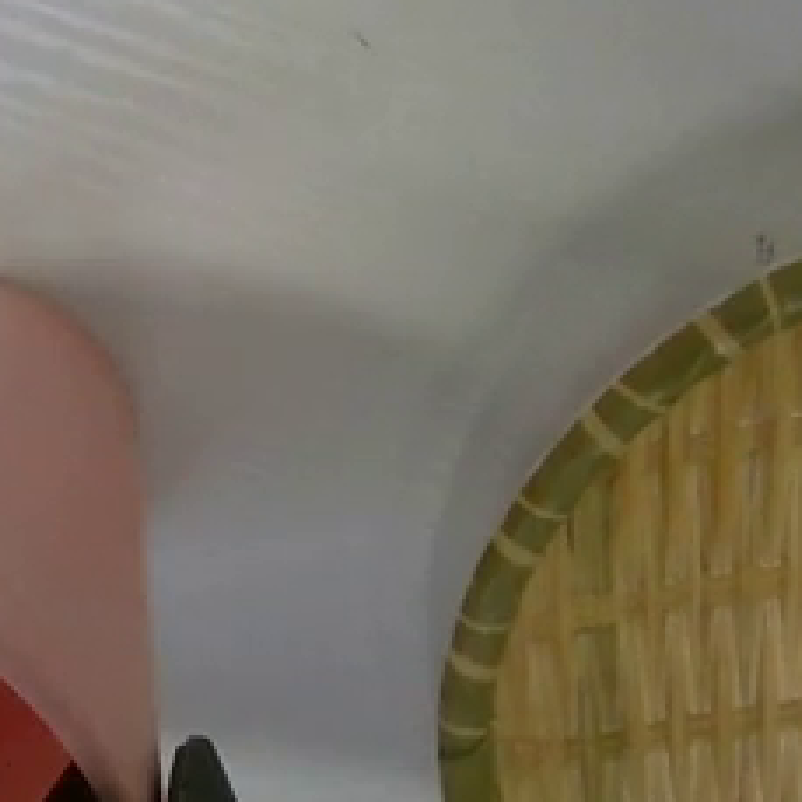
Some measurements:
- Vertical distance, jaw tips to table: 0.095 meters.
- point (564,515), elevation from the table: 0.020 meters.
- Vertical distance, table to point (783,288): 0.021 meters.
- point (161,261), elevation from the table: 0.000 meters.
